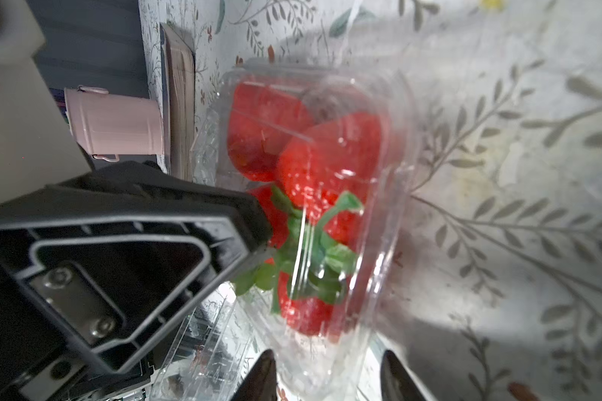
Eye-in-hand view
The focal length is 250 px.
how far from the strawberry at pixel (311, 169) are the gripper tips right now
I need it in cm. 6.7 centimeters
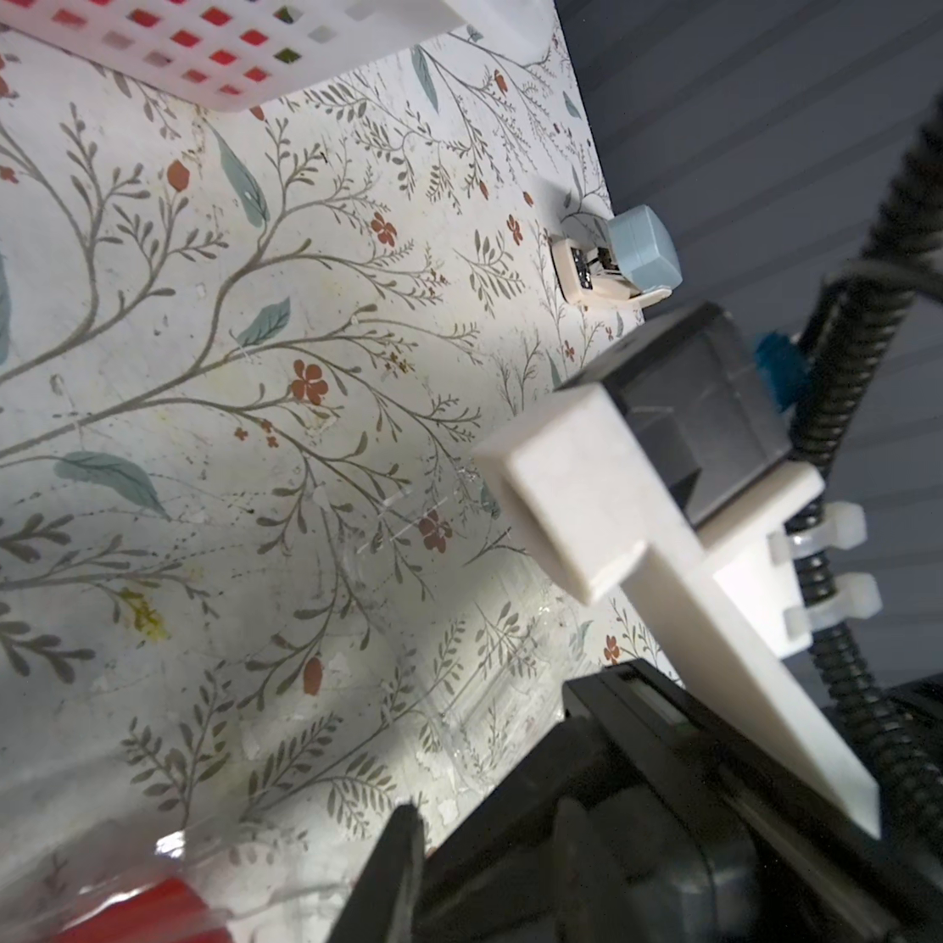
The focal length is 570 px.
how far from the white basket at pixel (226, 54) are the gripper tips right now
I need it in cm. 18.9 centimeters
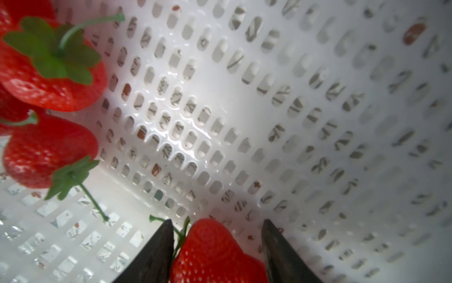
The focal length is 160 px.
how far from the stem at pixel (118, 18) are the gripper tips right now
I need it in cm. 12.4 centimeters
